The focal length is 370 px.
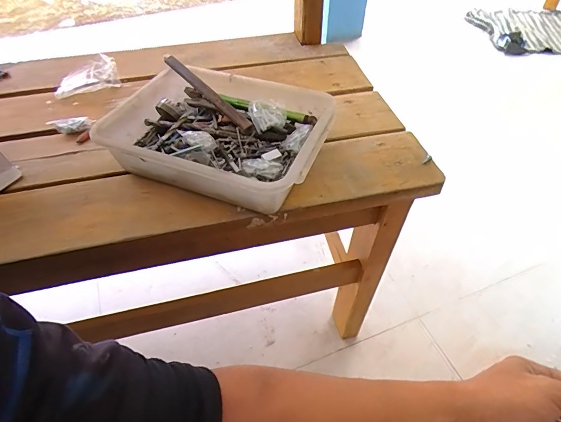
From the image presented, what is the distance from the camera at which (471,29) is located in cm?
157.3

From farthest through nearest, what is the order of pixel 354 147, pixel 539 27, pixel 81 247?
pixel 539 27, pixel 354 147, pixel 81 247

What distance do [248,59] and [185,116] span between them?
213 mm

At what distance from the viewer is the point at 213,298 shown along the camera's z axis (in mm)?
509

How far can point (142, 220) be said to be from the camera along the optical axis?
0.37 m

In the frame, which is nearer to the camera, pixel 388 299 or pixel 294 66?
pixel 294 66

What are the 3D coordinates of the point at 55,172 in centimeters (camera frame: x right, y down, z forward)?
(-25.2, -4.2, 41.1)

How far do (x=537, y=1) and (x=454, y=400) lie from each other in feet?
6.85

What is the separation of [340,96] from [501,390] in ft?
1.26

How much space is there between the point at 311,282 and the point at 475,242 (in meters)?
0.51

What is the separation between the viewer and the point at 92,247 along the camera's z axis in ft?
1.14

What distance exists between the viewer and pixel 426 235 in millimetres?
855

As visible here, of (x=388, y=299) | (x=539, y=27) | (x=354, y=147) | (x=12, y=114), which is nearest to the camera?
(x=354, y=147)

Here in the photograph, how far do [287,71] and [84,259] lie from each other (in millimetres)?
379

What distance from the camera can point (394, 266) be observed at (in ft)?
2.67

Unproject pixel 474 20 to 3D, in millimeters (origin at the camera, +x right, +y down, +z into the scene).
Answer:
(847, -829, 1630)

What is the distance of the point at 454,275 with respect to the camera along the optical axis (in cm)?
80.1

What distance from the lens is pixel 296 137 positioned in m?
0.41

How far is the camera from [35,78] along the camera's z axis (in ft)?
1.71

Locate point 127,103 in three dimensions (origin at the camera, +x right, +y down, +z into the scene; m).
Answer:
(-0.170, -0.120, 0.410)

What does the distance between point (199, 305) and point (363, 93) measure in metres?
0.38

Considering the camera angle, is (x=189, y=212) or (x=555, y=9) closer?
(x=189, y=212)

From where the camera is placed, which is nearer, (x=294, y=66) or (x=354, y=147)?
(x=354, y=147)
